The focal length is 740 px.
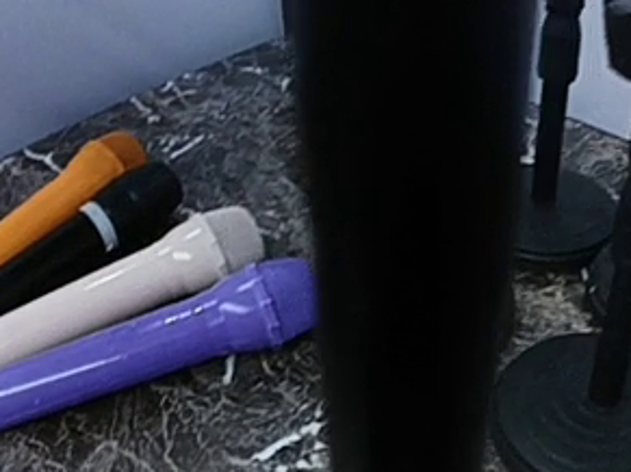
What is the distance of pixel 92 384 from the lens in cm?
37.7

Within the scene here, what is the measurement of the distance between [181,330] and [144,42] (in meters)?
0.45

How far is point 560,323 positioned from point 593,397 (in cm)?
8.2

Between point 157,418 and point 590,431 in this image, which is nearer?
point 590,431

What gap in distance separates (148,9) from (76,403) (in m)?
0.48

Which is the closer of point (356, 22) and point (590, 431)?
point (356, 22)

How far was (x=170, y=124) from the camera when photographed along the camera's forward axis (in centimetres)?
65.1

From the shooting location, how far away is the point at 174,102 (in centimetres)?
68.5

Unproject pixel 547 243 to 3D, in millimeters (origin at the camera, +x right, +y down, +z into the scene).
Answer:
(144, 4, 446)

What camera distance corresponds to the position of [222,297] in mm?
392

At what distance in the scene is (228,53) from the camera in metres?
0.83

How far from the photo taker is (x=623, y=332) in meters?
0.30

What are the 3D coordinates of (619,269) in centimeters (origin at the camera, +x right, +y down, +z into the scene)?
(12.3, 1.3, 28.4)

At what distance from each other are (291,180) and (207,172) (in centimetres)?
7.2

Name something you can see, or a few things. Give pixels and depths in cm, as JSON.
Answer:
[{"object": "pole", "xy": [406, 172], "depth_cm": 3.6}]

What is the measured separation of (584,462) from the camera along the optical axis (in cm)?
31.2

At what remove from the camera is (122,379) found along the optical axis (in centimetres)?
38.1
